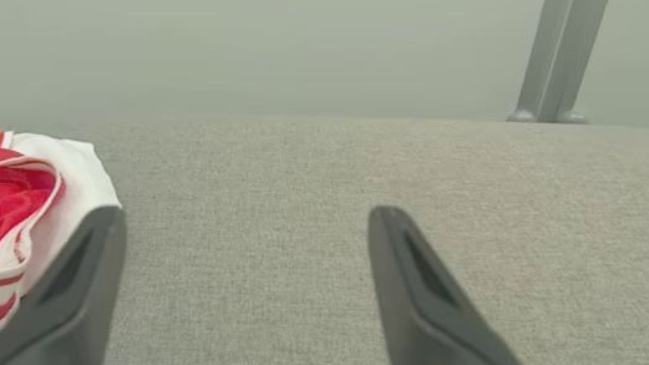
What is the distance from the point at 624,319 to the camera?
0.987ft

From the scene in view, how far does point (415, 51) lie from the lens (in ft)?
2.599

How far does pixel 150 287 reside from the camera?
11.38 inches

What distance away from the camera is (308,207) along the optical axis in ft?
1.179

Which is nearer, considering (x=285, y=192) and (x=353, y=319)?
(x=353, y=319)

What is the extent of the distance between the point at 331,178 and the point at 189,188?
9.0 cm

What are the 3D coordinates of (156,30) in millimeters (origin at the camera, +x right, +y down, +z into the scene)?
(-209, -191, 744)

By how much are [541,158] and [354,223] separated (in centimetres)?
16.3

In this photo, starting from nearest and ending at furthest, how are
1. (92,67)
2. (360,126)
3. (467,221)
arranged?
(467,221) < (360,126) < (92,67)

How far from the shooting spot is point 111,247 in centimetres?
9.1

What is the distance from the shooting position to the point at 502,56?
31.85 inches

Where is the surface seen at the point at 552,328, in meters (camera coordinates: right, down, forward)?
(0.101, 0.066, 0.292)

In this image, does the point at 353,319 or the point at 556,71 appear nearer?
the point at 353,319

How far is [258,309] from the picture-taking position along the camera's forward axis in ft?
0.926

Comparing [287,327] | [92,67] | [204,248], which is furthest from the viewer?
[92,67]

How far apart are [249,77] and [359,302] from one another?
1.778 feet

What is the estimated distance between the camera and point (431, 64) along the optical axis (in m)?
0.803

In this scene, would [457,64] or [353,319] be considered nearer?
[353,319]

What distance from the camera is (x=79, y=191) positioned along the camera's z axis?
0.291m

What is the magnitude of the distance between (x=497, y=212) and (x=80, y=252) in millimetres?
314

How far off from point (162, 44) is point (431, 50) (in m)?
0.337

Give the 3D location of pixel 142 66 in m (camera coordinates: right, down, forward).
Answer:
(-0.234, -0.151, 0.765)

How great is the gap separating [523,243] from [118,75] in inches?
23.12
